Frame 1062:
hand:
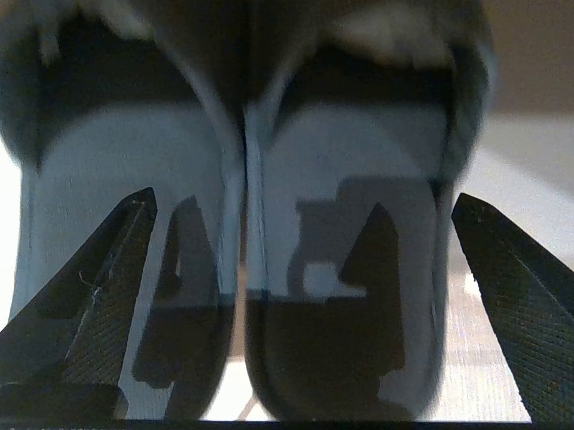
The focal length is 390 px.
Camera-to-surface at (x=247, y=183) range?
6.1 inches
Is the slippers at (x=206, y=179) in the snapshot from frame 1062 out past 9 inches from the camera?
No
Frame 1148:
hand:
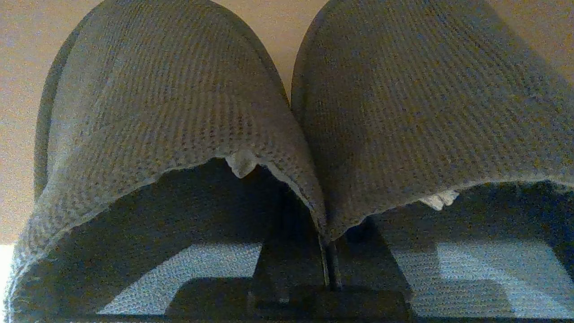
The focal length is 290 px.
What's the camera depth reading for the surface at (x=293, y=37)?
7.7 inches
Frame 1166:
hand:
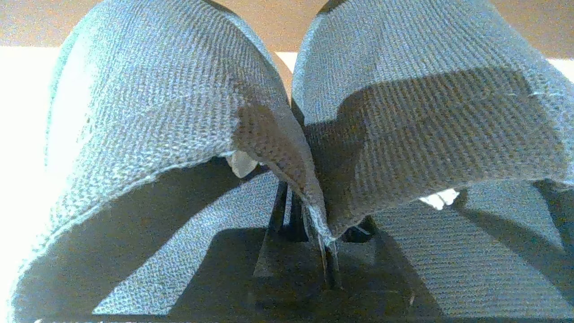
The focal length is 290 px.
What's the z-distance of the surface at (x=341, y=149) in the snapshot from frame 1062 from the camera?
6.2 inches
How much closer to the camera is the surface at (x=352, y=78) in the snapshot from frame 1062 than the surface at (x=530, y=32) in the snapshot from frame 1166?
2.0 inches
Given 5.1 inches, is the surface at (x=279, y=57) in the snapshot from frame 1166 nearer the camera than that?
No
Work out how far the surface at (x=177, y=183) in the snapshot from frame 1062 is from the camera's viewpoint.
6.0 inches
